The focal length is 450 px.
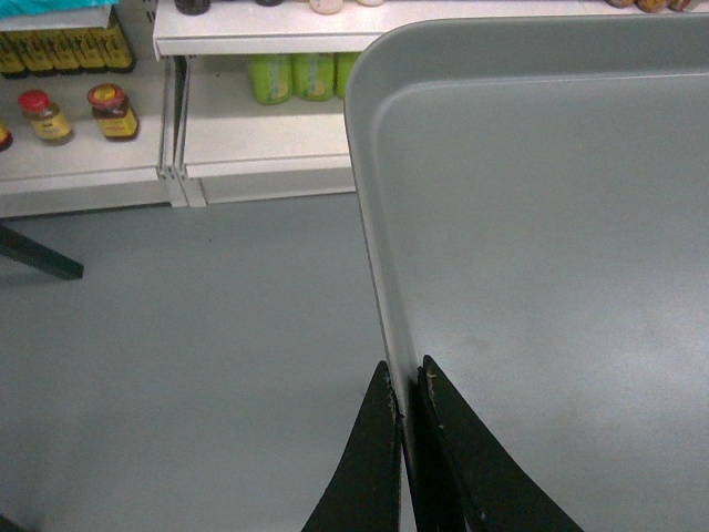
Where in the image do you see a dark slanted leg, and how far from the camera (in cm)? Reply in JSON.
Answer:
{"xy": [39, 253], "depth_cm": 87.5}

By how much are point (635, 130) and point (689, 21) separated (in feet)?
0.131

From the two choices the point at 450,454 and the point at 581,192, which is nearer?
the point at 450,454

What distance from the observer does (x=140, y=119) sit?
1.051 m

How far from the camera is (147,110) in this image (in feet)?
3.510

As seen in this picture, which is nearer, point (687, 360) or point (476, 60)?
point (687, 360)

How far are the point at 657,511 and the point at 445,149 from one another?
0.104 m

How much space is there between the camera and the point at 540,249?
0.120m

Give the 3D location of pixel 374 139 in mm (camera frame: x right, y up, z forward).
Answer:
(4, 40, 133)

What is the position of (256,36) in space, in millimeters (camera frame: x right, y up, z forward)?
(-196, 446, 832)

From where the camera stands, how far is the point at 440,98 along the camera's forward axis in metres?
0.142

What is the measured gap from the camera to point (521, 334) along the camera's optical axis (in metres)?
0.108

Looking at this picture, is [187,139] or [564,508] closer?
[564,508]

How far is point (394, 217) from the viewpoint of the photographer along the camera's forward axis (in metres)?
0.122

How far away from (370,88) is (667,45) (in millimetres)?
105

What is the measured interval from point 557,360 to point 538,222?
4.0 cm

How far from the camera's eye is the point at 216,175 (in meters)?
1.010

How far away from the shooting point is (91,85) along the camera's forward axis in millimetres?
1104
